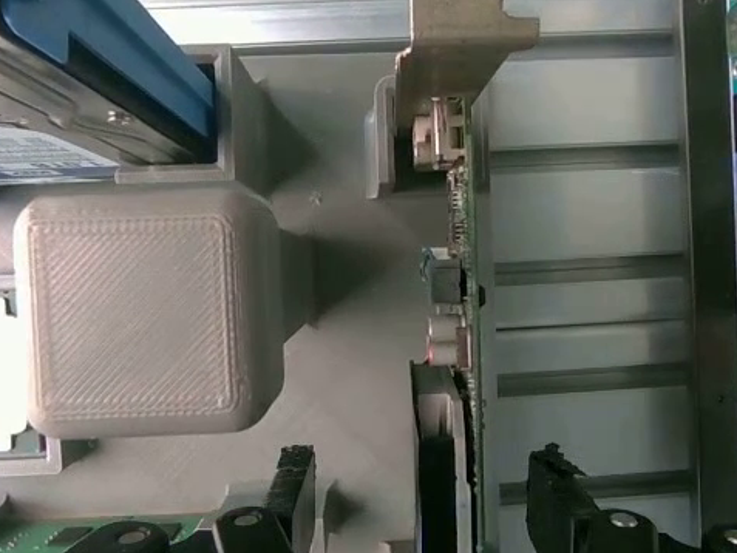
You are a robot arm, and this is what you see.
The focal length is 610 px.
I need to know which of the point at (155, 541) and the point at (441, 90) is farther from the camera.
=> The point at (441, 90)
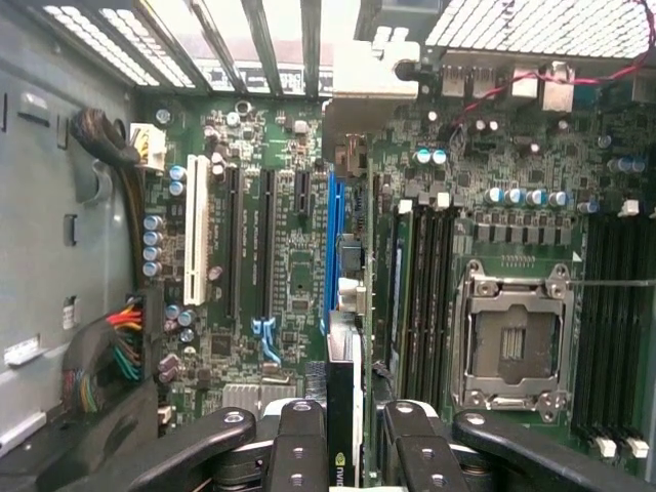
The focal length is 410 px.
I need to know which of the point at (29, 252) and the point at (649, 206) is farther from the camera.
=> The point at (649, 206)
